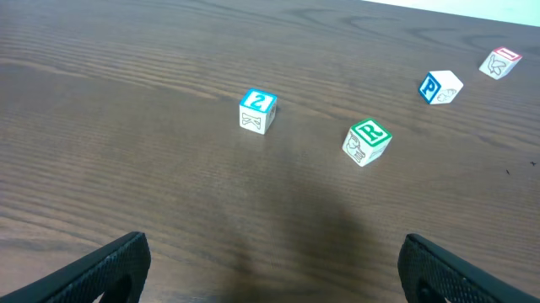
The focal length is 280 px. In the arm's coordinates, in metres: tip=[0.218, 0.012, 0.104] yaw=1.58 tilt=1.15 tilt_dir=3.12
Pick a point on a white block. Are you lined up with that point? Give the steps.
White block: at (259, 101)
Going straight down, the gripper lands: below the image
Offset right in the image ≈ -0.005 m
Offset up in the image ≈ 0.172 m
Image right, in the arm's axes = (cos(yaw), sin(yaw)) = (cos(1.58), sin(1.58)) = (-0.009, 1.000)
Image up, in the arm's axes = (-sin(yaw), cos(yaw)) = (-1.000, -0.009)
Move = offset right × image right + offset up × image up = -0.005 × (-0.009, 1.000) + 0.172 × (-1.000, -0.009) = (-0.172, -0.007) m
New position = tip + move = (0.218, 0.012) + (-0.172, -0.007) = (0.046, 0.005) m
Length of the move = √((-0.172)² + (-0.007)²) = 0.172 m
Lined up (within 0.02 m)? 0.172 ≥ 0.02, so no
